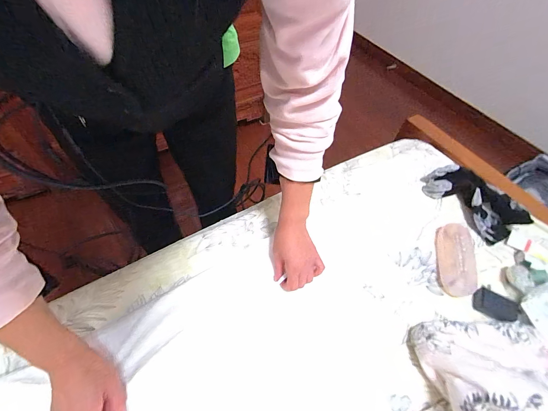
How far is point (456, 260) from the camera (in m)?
0.521
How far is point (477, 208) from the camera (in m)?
0.601
